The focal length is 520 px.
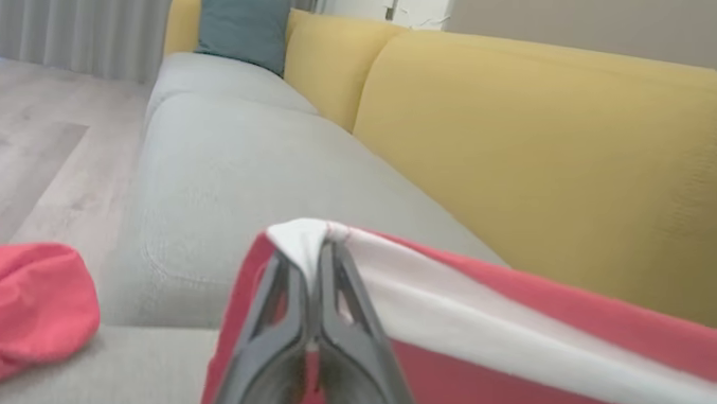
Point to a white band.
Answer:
(584, 372)

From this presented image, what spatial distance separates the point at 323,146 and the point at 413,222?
409 mm

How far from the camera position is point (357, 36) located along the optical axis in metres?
1.78

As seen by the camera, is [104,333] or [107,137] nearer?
[104,333]

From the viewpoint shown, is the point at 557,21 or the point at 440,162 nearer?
the point at 440,162

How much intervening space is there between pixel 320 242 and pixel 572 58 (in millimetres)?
899

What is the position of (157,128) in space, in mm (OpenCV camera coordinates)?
(-444, -162, 1108)

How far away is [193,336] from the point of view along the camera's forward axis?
0.39 metres

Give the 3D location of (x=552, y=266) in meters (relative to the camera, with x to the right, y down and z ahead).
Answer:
(0.279, 0.094, 0.777)

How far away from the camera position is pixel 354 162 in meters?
1.07

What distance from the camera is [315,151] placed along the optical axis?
1.06 metres

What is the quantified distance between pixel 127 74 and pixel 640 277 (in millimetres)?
3422

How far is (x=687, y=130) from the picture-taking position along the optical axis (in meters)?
0.65

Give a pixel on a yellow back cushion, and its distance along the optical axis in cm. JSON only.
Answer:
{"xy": [584, 159], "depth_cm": 76.5}

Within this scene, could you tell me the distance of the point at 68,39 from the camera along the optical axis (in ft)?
10.42

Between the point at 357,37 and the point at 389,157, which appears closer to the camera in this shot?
the point at 389,157

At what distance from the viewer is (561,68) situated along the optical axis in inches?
34.72

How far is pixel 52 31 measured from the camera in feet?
10.26

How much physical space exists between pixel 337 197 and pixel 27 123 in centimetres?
176.9
